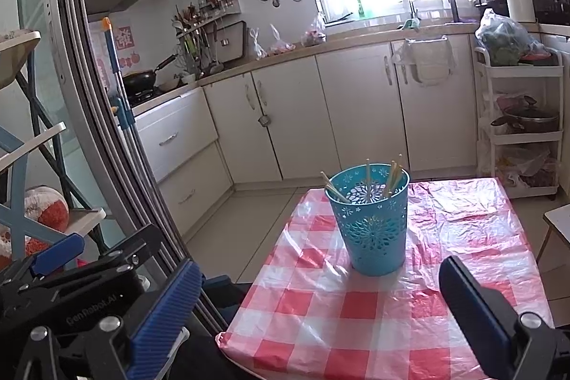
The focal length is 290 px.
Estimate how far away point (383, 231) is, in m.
0.426
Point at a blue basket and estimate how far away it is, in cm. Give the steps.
Pixel: (372, 229)
Edge pixels: (336, 219), (406, 223)
Size in pixels = √((406 - 336)² + (223 - 219)²) = 70 px
Real size ≈ 11.0 cm
Distance = focal length × real size / size in pixels = 290 × 11.0 / 70 = 45.6 cm
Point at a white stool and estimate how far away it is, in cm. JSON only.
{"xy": [568, 220], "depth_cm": 61.2}
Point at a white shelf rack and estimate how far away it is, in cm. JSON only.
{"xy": [486, 91], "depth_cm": 103.7}
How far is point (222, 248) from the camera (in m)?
1.388
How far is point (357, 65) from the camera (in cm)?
129.5
